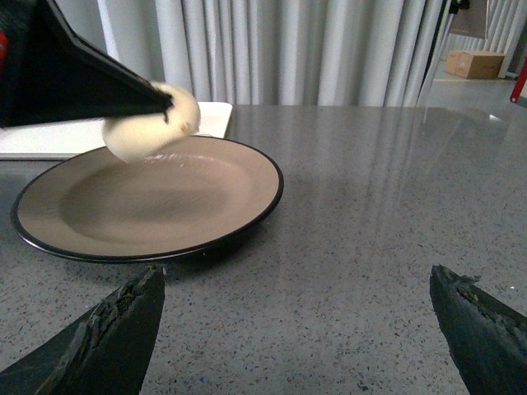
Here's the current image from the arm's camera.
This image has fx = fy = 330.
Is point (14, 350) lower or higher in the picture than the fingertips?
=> Lower
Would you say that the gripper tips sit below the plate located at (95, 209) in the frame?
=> Yep
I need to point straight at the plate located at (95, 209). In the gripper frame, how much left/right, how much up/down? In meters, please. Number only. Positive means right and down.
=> [-0.161, 0.085]
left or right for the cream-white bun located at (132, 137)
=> left
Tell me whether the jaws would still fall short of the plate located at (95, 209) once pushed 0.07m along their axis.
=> Yep
